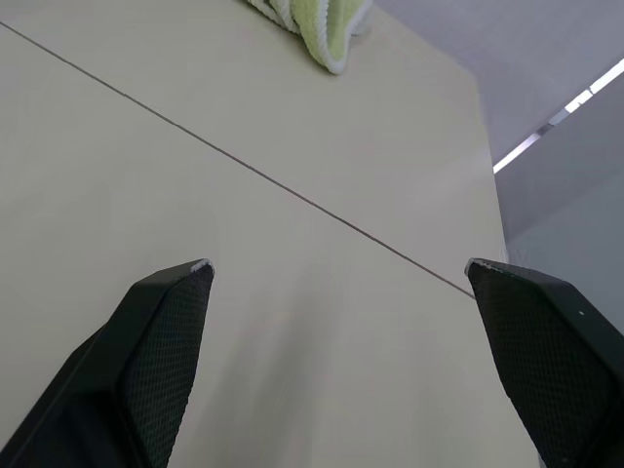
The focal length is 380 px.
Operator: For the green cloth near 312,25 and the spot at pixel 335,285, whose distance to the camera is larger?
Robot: The green cloth near 312,25
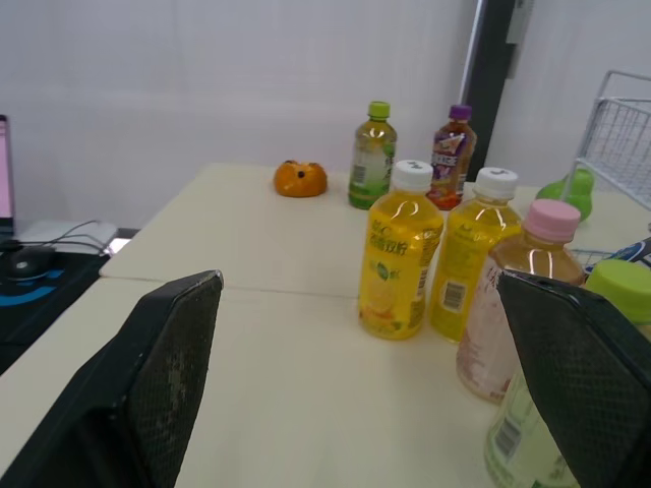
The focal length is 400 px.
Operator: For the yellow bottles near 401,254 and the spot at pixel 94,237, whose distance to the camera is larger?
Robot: The spot at pixel 94,237
